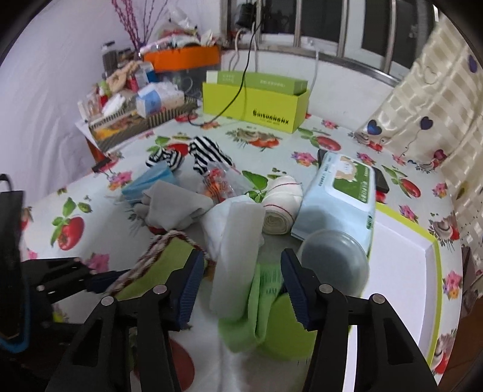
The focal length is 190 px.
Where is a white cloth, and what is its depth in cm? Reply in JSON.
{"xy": [284, 196], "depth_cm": 20.3}
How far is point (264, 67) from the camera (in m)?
0.487
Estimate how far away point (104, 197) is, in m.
0.256
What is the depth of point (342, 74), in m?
0.368
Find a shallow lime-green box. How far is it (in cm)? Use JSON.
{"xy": [282, 112], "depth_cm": 38.3}
